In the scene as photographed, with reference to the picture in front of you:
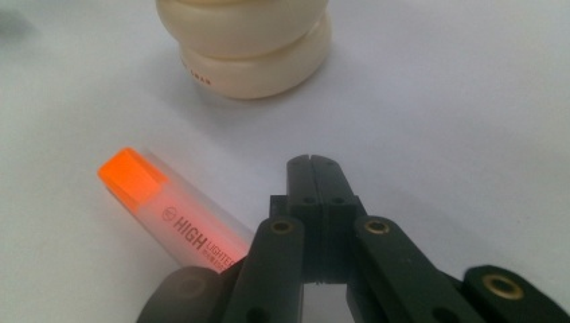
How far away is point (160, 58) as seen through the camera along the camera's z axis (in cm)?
22.7

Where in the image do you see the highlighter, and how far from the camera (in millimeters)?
(167, 207), 141 millimeters

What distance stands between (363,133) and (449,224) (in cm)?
6.3

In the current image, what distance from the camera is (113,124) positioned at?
0.640 ft

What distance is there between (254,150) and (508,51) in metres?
0.174

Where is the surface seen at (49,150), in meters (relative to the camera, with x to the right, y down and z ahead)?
(-0.155, -0.007, 0.190)

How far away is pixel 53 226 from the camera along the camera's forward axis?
0.523 ft

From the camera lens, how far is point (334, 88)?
18.9cm

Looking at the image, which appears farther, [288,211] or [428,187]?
[428,187]

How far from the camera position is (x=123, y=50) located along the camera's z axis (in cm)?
23.9

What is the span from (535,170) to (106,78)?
0.919 ft

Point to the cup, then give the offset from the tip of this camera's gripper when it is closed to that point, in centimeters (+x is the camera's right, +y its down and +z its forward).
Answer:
(248,46), offset (-2.8, -6.6, 3.9)

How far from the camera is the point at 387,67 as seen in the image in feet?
0.631

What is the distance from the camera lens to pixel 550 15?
0.199m

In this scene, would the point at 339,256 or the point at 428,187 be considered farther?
the point at 428,187

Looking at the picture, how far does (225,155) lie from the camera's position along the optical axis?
17.1 cm

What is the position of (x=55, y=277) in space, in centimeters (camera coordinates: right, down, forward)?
(-11.3, 5.8, 14.4)

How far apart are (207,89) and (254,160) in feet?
0.232

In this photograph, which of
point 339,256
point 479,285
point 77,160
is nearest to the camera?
point 479,285
